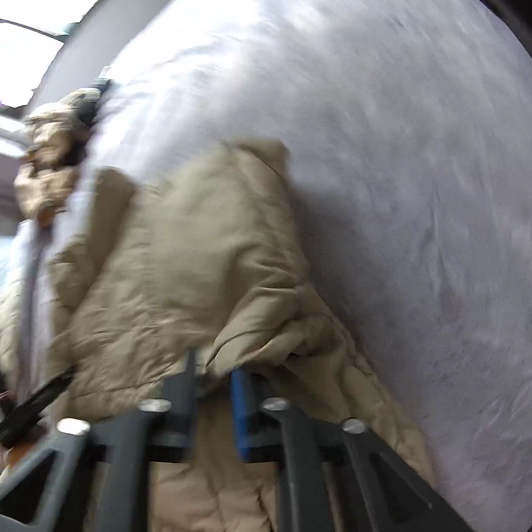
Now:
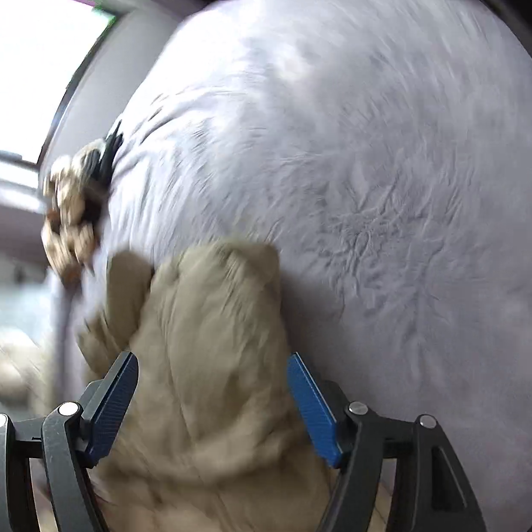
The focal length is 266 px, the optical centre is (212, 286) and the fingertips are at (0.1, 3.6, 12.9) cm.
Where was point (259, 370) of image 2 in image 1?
[269, 249]
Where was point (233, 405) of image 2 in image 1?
[226, 304]
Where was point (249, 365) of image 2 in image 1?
[257, 243]
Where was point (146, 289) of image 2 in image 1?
[126, 209]
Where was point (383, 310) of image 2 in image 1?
[397, 215]
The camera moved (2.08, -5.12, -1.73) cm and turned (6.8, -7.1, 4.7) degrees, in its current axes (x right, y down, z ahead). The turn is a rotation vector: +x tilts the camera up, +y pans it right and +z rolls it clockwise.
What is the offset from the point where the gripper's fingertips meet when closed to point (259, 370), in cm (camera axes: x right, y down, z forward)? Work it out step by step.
Match in image 1: (269, 249)
Lens distortion: small
Corrected for the turn = (269, 249) rotated by (-6.8, 7.1, -4.7) degrees = (302, 274)
Parallax in y = 274 − 370 = -96 px
Pixels from centre = 274 − 286 = -12 px
Depth = (focal length × move down − pixels from centre × move ahead) / parallax = (266 × (-5.12) − (-12) × (-1.73)) / (-96) = (-1361.92 − 20.76) / (-96) = -1382.68 / (-96) = 14.4 cm
Right of the camera ≈ 2.7 cm
Down from the camera ≈ 4.7 cm
Offset = (right, down, depth) − fingertips = (2.7, 4.7, 14.4) − (0.1, 3.6, 12.9) = (2.6, 1.1, 1.5) cm
Between the fingers? maybe
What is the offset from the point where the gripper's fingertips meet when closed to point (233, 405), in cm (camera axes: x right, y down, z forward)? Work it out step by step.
Match in image 1: (226, 304)
Lens distortion: too large to triangulate
Depth ≈ 15.7 cm
Right of the camera ≈ 1.3 cm
Down from the camera ≈ 7.5 cm
Offset = (right, down, depth) − fingertips = (1.3, 7.5, 15.7) − (0.1, 3.6, 12.9) = (1.2, 3.9, 2.8) cm
Between the fingers? no
